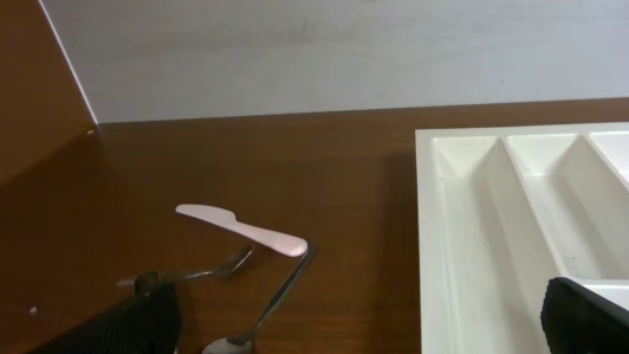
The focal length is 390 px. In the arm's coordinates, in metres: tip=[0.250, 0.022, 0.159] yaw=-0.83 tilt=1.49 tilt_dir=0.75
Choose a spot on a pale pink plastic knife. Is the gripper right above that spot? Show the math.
Pale pink plastic knife: pixel (285, 244)
Going straight down, the gripper lands: below the picture
Offset right in the picture: about -0.089 m
Offset up in the picture: about 0.207 m
Picture right, in the arm's axes = (cos(yaw), sin(yaw)) = (cos(-0.83), sin(-0.83)) = (0.675, -0.738)
Picture up, in the arm's axes = (-sin(yaw), cos(yaw)) = (0.738, 0.675)
Move = offset right * picture right + offset up * picture up = -0.089 * (0.675, -0.738) + 0.207 * (0.738, 0.675) = (0.093, 0.205) m
New position = tip + move = (0.250, 0.022) + (0.093, 0.205) = (0.343, 0.227) m
Length of the move = sqrt(0.093^2 + 0.205^2) = 0.225 m
Lined up (within 0.02 m)? 0.225 >= 0.02, so no
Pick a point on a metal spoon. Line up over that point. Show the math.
Metal spoon: pixel (229, 348)
Going straight down, the gripper lands: below the picture
Offset right in the picture: about -0.109 m
Offset up in the picture: about 0.101 m
Picture right, in the arm's axes = (cos(yaw), sin(yaw)) = (cos(-0.83), sin(-0.83)) = (0.675, -0.738)
Picture up, in the arm's axes = (-sin(yaw), cos(yaw)) = (0.738, 0.675)
Move = offset right * picture right + offset up * picture up = -0.109 * (0.675, -0.738) + 0.101 * (0.738, 0.675) = (0.001, 0.149) m
New position = tip + move = (0.250, 0.022) + (0.001, 0.149) = (0.251, 0.171) m
Length of the move = sqrt(0.001^2 + 0.149^2) = 0.149 m
Lined up before the move (within 0.02 m)? 0.149 >= 0.02, so no
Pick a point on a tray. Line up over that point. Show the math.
Tray: pixel (597, 204)
Going straight down, the gripper lands: below the picture
Offset right in the picture: about 0.203 m
Offset up in the picture: about 0.220 m
Picture right, in the arm's axes = (cos(yaw), sin(yaw)) = (cos(-0.83), sin(-0.83)) = (0.675, -0.738)
Picture up, in the arm's axes = (-sin(yaw), cos(yaw)) = (0.738, 0.675)
Move = offset right * picture right + offset up * picture up = 0.203 * (0.675, -0.738) + 0.220 * (0.738, 0.675) = (0.299, -0.001) m
New position = tip + move = (0.250, 0.022) + (0.299, -0.001) = (0.549, 0.021) m
Length of the move = sqrt(0.299^2 + (-0.001)^2) = 0.299 m
Lined up before the move (within 0.02 m)? 0.299 >= 0.02, so no
